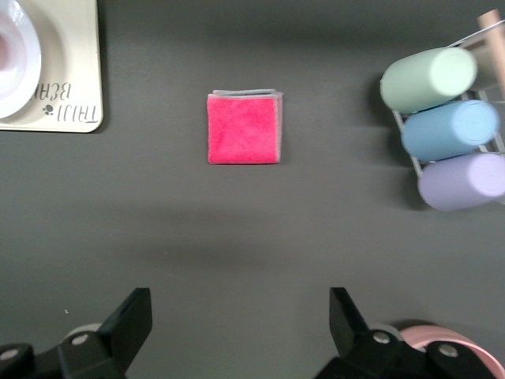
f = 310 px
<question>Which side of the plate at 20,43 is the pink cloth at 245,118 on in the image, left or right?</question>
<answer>right</answer>
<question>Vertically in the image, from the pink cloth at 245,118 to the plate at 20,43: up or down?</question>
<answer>up</answer>
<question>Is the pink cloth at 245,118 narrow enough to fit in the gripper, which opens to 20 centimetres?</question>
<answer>yes</answer>
